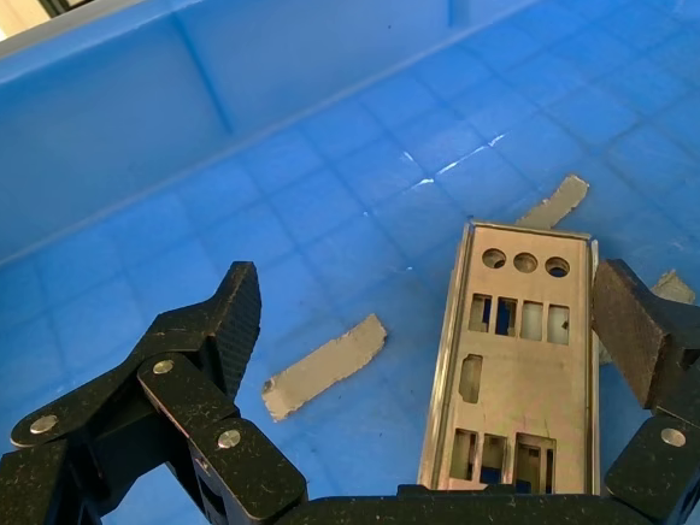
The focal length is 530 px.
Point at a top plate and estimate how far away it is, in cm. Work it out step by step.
Pixel: (521, 357)
Opposite edges: (439, 355), (596, 361)
Apparent size = √((596 - 439)² + (361 - 355)²) = 157 px
Real size ≈ 5.0 cm
Depth = focal length × real size / apparent size = 530 × 5.0 / 157 = 16.9 cm
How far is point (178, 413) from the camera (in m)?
0.093
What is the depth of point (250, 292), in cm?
14.9
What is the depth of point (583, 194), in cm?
22.0
